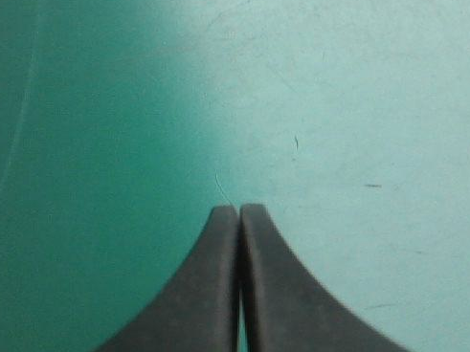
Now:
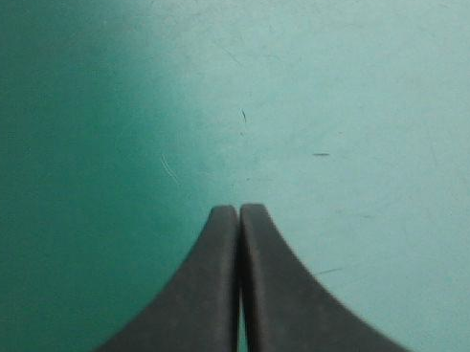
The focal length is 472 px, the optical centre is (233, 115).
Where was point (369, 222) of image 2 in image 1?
[420, 256]
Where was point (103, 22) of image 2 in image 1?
[162, 43]
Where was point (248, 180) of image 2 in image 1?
[299, 206]
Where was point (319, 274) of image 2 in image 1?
[368, 305]
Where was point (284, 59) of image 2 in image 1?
[337, 87]
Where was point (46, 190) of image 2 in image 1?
[106, 204]
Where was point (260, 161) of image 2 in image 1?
[312, 188]
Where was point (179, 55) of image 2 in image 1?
[234, 79]
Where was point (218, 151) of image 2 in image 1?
[270, 176]
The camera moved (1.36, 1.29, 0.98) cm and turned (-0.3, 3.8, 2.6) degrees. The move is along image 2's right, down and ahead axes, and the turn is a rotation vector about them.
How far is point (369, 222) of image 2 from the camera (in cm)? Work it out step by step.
In image 1: (420, 256)
Lens distortion: small
With the camera's turn undone = (420, 256) rotated by (0.3, -3.8, -2.6) degrees = (390, 242)
Disparity in x = 390 - 369 = 21 px
Pixels from centre = 390 - 233 = 157 px
Depth = (focal length * move right - pixels from centre * move ahead) / disparity = (472 * 1.36 - 157 * 0.98) / 21 = (641.92 - 153.86) / 21 = 488.06 / 21 = 23.2 cm
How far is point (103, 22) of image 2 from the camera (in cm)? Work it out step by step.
In image 1: (162, 43)
Lens distortion: small
With the camera's turn undone = (162, 43) rotated by (0.3, -3.8, -2.6) degrees = (126, 44)
Disparity in x = 126 - 103 = 23 px
Pixels from centre = 126 - 233 = -107 px
Depth = (focal length * move right - pixels from centre * move ahead) / disparity = (472 * 1.36 - (-107) * 0.98) / 23 = (641.92 - (-104.86)) / 23 = 746.78 / 23 = 32.5 cm
